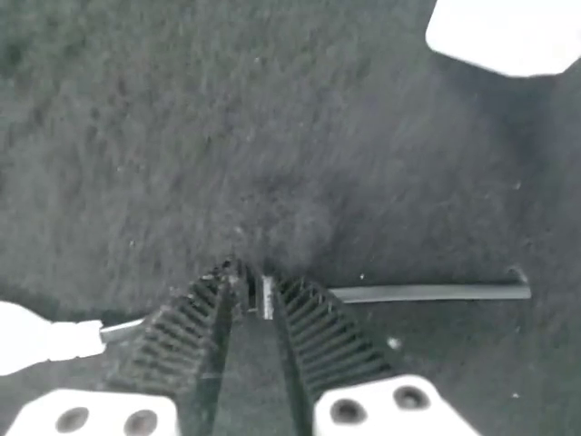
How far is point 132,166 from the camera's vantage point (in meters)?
0.111

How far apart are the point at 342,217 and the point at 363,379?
0.047 meters

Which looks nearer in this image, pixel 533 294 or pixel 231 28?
pixel 231 28

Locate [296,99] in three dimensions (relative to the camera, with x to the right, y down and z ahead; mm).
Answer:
(3, -30, 108)

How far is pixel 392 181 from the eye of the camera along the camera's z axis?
115 millimetres

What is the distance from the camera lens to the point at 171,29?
103 millimetres

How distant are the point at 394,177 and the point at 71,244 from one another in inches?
3.64

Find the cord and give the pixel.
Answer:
(426, 292)

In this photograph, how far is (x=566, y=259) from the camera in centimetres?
12.3

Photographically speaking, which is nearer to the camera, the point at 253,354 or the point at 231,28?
the point at 231,28

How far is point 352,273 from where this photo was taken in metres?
0.122

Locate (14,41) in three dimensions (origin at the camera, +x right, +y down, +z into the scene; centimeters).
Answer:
(-6.7, -4.3, 10.2)

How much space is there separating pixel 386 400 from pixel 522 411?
0.304 ft

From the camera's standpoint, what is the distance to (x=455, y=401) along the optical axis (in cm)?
13.5

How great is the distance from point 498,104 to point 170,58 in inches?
3.41

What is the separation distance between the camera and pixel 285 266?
4.74 inches

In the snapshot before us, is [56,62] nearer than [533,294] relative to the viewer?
Yes

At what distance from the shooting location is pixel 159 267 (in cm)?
11.9
